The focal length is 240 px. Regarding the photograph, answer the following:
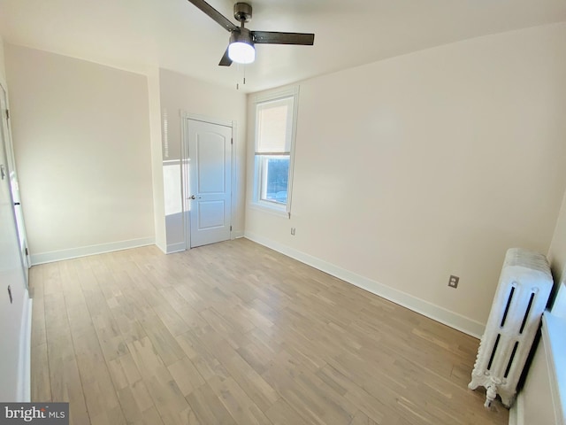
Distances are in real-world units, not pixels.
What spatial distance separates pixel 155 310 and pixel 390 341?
2.19 metres

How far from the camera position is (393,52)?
7.73 feet

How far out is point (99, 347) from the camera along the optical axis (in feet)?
5.99

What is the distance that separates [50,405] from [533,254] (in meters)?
3.20

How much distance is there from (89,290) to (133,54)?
2.69 m

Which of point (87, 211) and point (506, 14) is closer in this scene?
point (506, 14)

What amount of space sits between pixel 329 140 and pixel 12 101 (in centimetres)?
368

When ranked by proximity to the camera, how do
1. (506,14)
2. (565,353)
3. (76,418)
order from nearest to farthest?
1. (565,353)
2. (76,418)
3. (506,14)

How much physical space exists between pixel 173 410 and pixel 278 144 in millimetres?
3334

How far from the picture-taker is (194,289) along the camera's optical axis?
2.70 m

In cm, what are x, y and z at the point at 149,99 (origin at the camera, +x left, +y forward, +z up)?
(200, 355, 168)

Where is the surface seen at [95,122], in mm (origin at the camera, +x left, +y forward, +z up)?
(2527, 3199, 1207)

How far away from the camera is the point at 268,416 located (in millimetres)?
1404

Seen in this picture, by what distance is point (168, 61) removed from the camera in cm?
288

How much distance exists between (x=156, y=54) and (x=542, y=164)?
3809 mm

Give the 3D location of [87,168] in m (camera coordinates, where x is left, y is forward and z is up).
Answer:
(2.67, 3.25, 0.60)

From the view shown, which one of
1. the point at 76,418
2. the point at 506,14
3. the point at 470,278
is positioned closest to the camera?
the point at 76,418

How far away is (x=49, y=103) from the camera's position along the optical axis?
2.88m

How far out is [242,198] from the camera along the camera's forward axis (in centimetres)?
447

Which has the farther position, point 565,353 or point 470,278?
point 470,278

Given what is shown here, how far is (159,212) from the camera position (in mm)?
3760

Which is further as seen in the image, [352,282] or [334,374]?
[352,282]

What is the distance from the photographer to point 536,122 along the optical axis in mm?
1822
